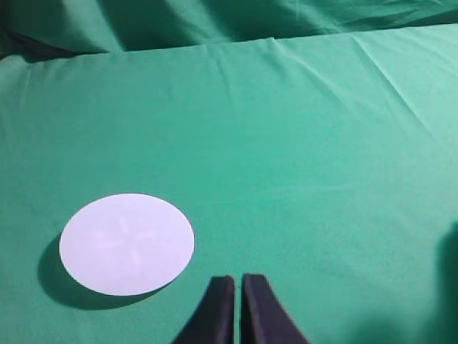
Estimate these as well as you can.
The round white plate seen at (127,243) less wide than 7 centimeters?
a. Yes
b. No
b.
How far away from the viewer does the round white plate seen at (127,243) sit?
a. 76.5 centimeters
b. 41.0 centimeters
b.
